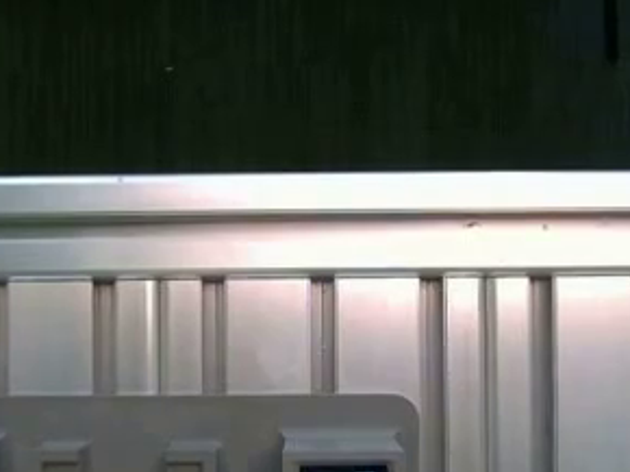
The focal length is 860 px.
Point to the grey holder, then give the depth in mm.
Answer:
[124, 440], 296 mm

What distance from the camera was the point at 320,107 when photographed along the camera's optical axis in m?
1.151

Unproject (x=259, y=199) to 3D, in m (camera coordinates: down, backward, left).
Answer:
(-0.013, -0.315, 0.020)

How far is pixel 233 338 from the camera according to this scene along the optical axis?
0.310 meters

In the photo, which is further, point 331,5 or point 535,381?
point 331,5

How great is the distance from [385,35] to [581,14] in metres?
0.262

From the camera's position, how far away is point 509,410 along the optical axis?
1.008 feet

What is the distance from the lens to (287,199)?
1.033 ft

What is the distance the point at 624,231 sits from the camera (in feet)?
1.034

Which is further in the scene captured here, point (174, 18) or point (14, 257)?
point (174, 18)

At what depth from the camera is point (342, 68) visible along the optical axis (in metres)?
1.158

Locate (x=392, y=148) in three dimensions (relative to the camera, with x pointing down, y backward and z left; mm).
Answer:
(-112, -1145, -101)

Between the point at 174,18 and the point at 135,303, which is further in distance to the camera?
the point at 174,18

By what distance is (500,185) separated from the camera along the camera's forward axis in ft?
1.039

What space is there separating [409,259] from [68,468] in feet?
0.462

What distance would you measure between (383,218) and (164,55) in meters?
0.904

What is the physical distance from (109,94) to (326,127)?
11.40 inches

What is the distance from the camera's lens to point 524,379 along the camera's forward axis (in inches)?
12.15
